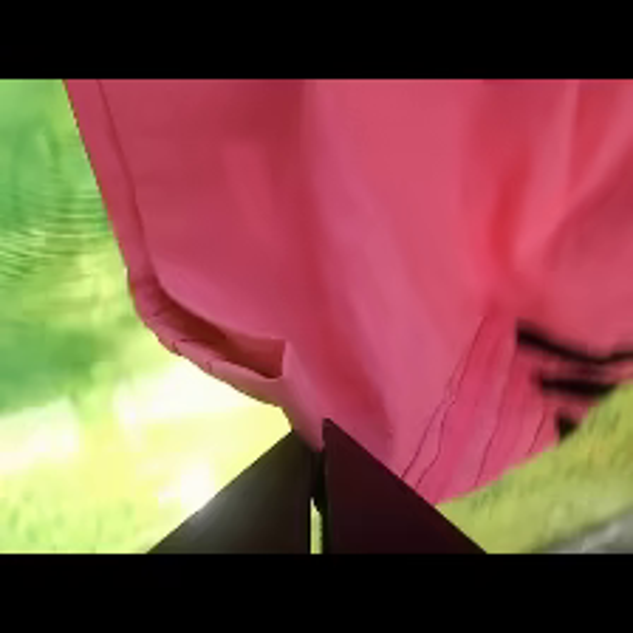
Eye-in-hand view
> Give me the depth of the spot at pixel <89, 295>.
23 centimetres
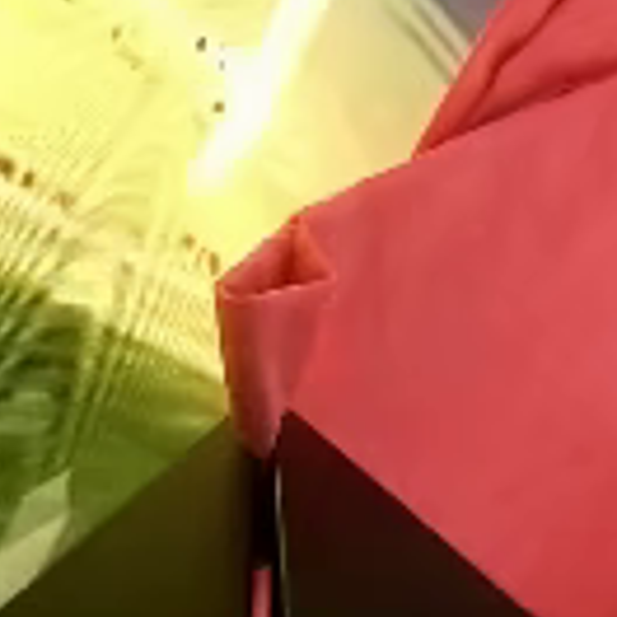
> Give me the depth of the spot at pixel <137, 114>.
16 centimetres
